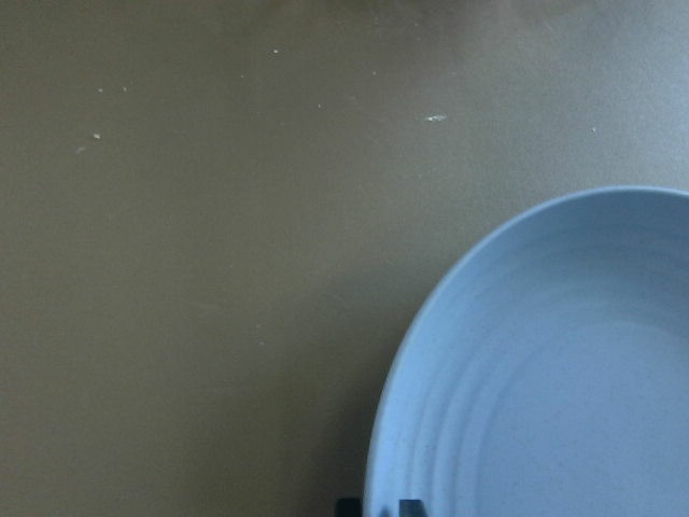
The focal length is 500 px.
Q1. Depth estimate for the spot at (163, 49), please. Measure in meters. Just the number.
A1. 0.193

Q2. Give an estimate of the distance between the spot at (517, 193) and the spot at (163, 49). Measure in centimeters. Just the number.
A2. 15.2

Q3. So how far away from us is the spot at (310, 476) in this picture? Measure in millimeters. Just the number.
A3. 161

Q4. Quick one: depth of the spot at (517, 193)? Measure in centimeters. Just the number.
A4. 20.7

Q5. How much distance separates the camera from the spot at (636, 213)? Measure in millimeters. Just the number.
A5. 187

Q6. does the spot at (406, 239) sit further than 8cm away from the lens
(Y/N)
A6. Y.

